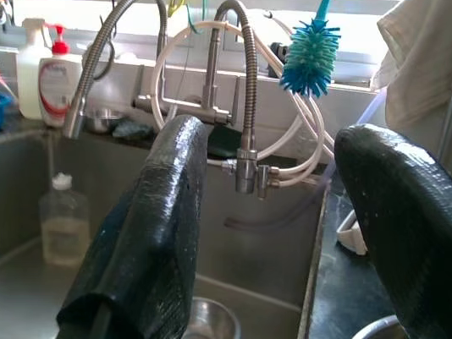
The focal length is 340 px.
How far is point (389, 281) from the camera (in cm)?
7.1
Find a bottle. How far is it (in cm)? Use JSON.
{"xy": [63, 207], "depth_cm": 58.7}
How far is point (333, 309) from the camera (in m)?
0.239
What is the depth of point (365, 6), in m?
0.488
